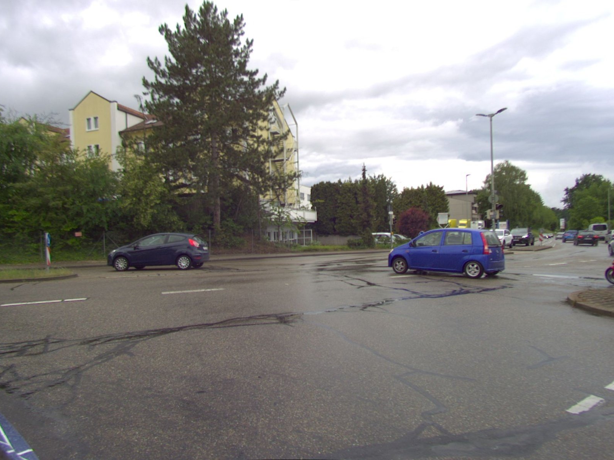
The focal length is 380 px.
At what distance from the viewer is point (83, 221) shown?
2104cm

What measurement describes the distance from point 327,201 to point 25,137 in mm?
37895

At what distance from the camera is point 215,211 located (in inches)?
1009

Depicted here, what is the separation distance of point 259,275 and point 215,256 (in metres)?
4.83

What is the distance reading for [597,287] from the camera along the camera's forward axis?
7117 mm

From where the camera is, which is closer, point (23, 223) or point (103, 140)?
point (23, 223)

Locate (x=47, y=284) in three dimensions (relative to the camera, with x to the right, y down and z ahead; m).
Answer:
(-6.38, 1.30, 9.26)

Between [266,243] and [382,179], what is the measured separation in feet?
95.2

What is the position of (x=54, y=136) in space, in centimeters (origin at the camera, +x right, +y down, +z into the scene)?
(-1313, -472, 1954)

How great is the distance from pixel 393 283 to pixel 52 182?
821 inches

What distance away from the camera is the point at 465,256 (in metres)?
11.1

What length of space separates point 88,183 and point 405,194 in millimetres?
39144

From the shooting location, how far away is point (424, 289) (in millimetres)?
11987

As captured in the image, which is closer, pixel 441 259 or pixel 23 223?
pixel 441 259

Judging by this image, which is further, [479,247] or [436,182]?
[436,182]

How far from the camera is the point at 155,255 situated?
1445 cm

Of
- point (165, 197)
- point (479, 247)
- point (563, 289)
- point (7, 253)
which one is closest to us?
point (563, 289)

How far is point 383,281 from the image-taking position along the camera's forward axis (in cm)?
915

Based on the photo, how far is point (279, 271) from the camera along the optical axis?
11712 mm

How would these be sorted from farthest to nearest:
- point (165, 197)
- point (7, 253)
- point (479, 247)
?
1. point (165, 197)
2. point (7, 253)
3. point (479, 247)

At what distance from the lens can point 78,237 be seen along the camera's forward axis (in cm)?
2157

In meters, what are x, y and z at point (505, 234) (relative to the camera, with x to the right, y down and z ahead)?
(5.58, 0.13, 10.92)

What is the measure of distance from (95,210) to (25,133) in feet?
16.9
